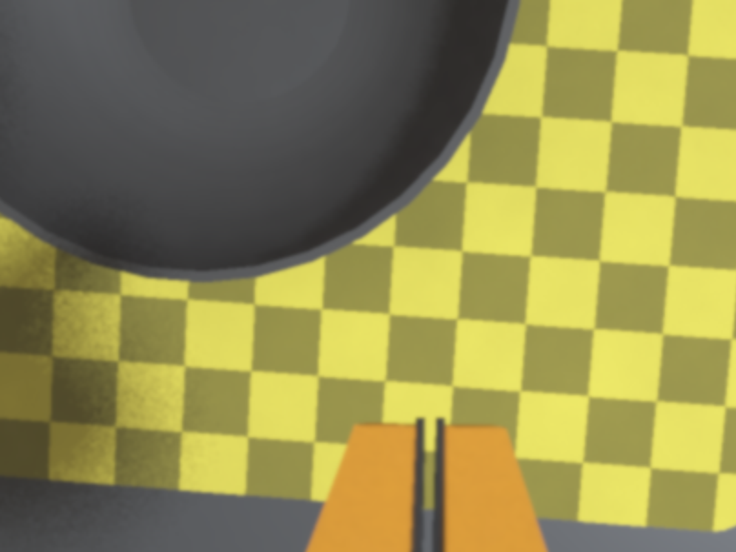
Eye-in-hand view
Depth check: which is nearer the camera, the surface at [66, 408] or the surface at [92, 237]?
Answer:
the surface at [92, 237]
If you stretched a string from the surface at [51, 148] straight to the bowl @ [195, 31], how long would it be?
Answer:
5.7 cm
The surface at [92, 237] from the surface at [407, 59], distance?
Answer:
10.5 cm
Is the gap between the camera and the bowl @ [195, 31] smaller than 20 cm?
Answer:
nope
